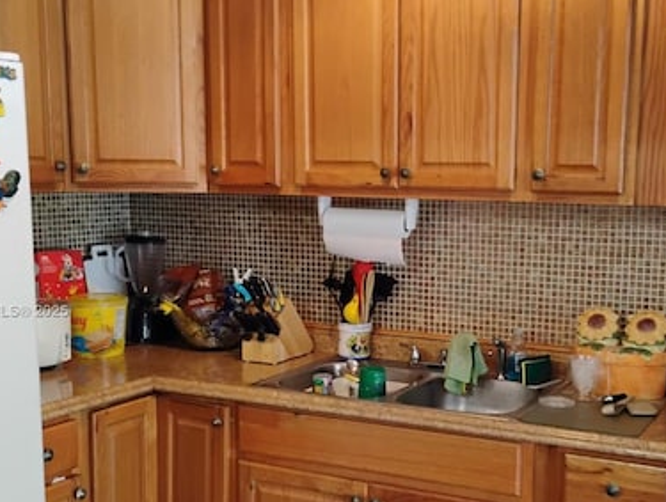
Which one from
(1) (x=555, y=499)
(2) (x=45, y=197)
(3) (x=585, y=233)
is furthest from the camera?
(2) (x=45, y=197)

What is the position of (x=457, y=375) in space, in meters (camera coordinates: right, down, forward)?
(0.35, 0.35, 2.75)

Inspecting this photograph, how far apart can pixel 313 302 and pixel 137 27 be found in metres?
1.00

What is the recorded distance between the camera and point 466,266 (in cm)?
301

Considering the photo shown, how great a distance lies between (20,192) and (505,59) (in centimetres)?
122

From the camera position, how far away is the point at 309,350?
320 centimetres

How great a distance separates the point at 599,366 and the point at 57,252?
1710 millimetres

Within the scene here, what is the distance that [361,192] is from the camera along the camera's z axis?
2.83m

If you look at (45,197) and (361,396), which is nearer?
(361,396)

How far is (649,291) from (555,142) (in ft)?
1.79

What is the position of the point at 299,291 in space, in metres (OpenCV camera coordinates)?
(-0.11, 0.14, 3.32)

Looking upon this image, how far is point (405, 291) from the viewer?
3.12 meters

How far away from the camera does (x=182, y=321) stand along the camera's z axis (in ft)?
10.6

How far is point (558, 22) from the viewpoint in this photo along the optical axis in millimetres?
2489

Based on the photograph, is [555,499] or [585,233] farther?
[585,233]

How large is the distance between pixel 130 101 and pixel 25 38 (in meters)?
0.33

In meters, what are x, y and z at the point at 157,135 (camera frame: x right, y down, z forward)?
(-0.52, -0.34, 3.02)

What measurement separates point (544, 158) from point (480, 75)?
277 millimetres

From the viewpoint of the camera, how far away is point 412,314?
3.11 meters

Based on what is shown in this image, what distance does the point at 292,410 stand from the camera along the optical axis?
2.68 m

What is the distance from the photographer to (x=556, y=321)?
9.41ft

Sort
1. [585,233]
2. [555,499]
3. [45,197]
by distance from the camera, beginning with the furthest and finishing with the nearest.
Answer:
[45,197], [585,233], [555,499]

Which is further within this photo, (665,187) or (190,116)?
(190,116)
